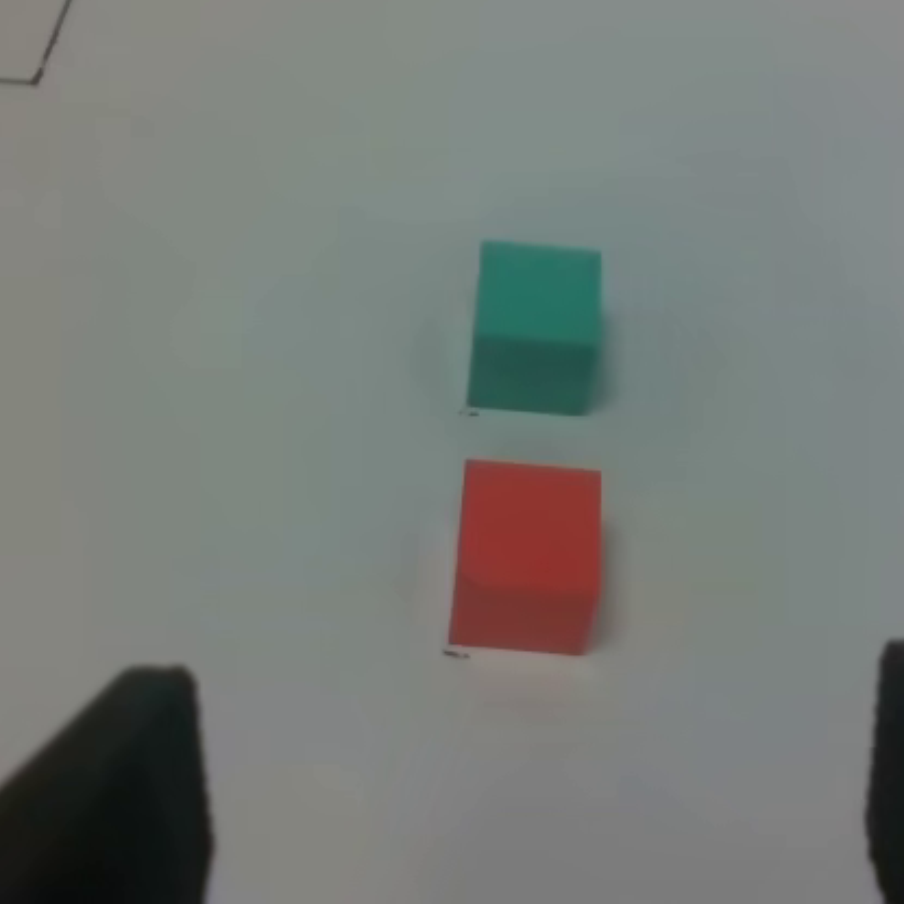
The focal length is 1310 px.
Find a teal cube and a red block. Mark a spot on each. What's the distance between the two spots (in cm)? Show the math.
Teal cube: pixel (534, 353), depth ≈ 41.7 cm
Red block: pixel (530, 517), depth ≈ 37.2 cm
Gap across the image ≈ 4.8 cm
Depth gap = 41.7 − 37.2 = 4.5 cm
Straight-line distance = √(gap across the image² + depth gap²) = √(4.8² + 4.5²) = 6.6 cm
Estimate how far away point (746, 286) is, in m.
0.490
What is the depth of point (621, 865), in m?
0.353
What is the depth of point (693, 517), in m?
0.424
